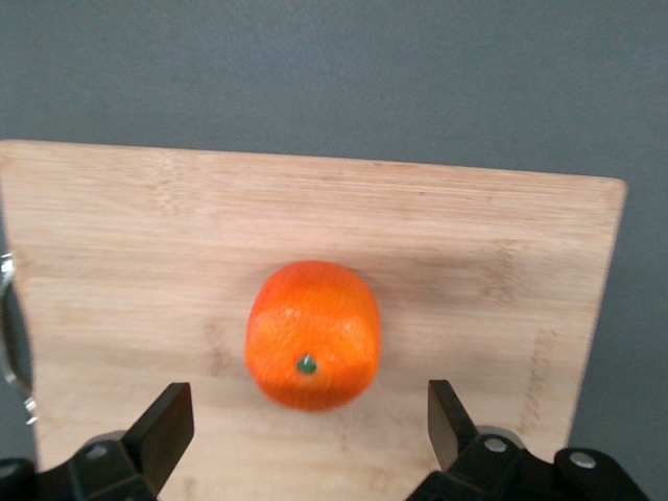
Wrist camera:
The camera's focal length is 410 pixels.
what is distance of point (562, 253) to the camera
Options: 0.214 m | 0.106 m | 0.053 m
0.214 m

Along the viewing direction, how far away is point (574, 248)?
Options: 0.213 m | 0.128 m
0.213 m

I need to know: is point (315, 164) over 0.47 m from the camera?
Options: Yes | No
No

